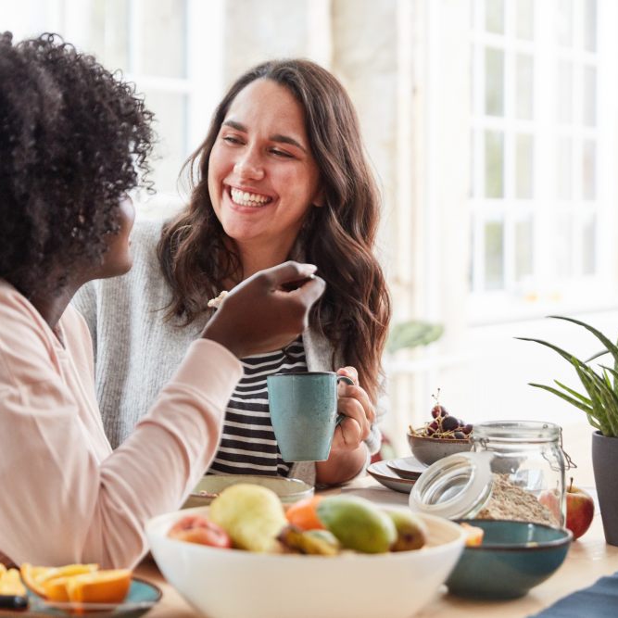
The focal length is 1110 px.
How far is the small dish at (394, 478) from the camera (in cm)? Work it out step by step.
Opposite edges: (369, 465), (411, 489)
Actual size ≈ 7.5 cm
Size in the image = sqrt((411 - 369)^2 + (489 - 465)^2) = 48 px
Distance = focal length * actual size / size in the image = 1110 * 7.5 / 48 = 173.4 cm
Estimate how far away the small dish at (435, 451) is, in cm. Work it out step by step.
Opposite edges: (408, 443), (471, 447)
Actual size ≈ 9.7 cm
Size in the image = sqrt((471 - 408)^2 + (447 - 443)^2) = 63 px
Distance = focal length * actual size / size in the image = 1110 * 9.7 / 63 = 170.9 cm
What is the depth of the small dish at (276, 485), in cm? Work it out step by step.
Opposite edges: (190, 495), (314, 491)
Actual size ≈ 16.4 cm
Size in the image = sqrt((314 - 190)^2 + (495 - 491)^2) = 124 px
Distance = focal length * actual size / size in the image = 1110 * 16.4 / 124 = 146.8 cm
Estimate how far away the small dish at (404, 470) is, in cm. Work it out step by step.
Opposite edges: (385, 461), (416, 480)
Actual size ≈ 5.6 cm
Size in the image = sqrt((416 - 385)^2 + (480 - 461)^2) = 36 px
Distance = focal length * actual size / size in the image = 1110 * 5.6 / 36 = 172.7 cm
